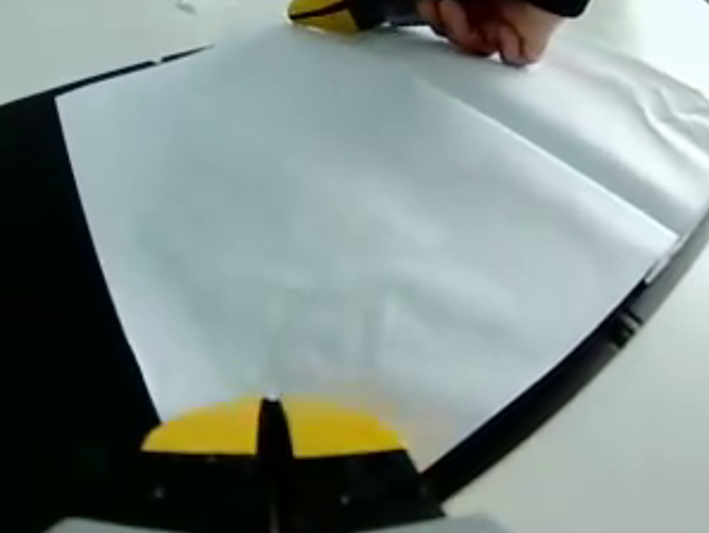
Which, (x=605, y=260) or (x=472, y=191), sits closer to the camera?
(x=605, y=260)

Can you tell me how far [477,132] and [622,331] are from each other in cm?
11.5

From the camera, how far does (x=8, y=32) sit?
15.58 inches

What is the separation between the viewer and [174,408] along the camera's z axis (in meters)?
0.13

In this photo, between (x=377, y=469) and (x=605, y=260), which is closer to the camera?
(x=377, y=469)

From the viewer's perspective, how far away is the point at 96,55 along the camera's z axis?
0.32 m

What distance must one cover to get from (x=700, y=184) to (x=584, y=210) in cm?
7.7

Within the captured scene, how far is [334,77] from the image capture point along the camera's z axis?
266 millimetres

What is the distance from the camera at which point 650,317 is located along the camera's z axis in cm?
15.8

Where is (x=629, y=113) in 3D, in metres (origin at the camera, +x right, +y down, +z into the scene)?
(0.159, -0.077, 0.243)

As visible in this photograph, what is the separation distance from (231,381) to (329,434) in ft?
0.15

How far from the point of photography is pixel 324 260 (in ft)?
0.55

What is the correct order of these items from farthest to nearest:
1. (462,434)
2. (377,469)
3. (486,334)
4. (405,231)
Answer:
(405,231) → (486,334) → (462,434) → (377,469)

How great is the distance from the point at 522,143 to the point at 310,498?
0.607ft

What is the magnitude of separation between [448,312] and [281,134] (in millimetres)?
123

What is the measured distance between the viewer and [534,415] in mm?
132

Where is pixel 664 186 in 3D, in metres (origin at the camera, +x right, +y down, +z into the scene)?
(0.142, -0.028, 0.194)

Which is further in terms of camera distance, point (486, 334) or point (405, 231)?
point (405, 231)

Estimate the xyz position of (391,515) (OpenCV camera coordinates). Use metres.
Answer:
(0.007, 0.041, 0.074)

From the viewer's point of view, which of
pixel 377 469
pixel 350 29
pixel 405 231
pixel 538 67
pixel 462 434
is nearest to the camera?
pixel 377 469

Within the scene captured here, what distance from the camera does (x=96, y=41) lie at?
34.8 cm

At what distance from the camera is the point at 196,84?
0.888 ft

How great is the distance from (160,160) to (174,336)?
0.10 meters
